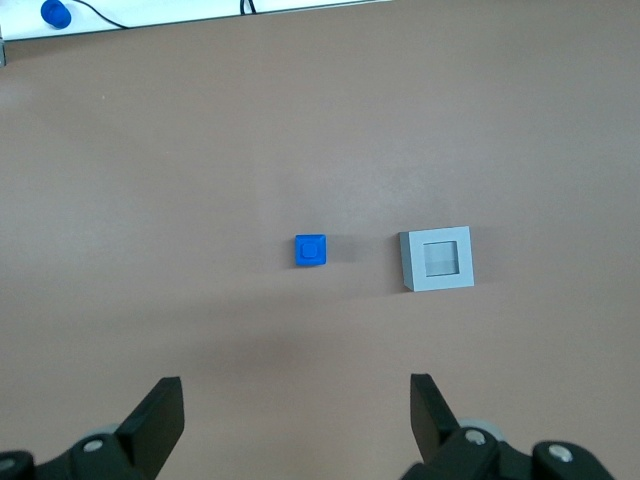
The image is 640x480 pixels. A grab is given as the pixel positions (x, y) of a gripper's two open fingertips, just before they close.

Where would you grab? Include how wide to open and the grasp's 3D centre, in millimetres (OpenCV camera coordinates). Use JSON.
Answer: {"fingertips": [[290, 249], [331, 249]], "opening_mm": 65, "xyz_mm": [-21, 14, 610]}

